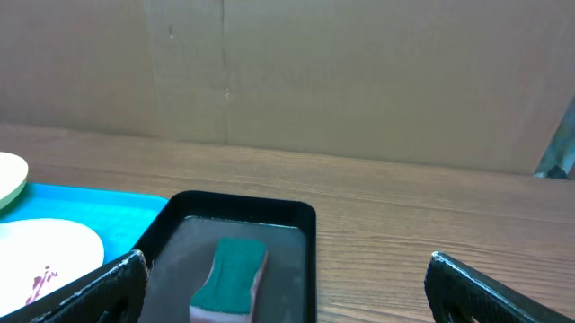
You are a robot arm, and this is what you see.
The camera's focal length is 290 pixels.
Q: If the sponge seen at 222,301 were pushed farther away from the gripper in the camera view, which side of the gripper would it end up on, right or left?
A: left
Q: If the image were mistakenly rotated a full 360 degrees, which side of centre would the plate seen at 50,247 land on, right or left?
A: left
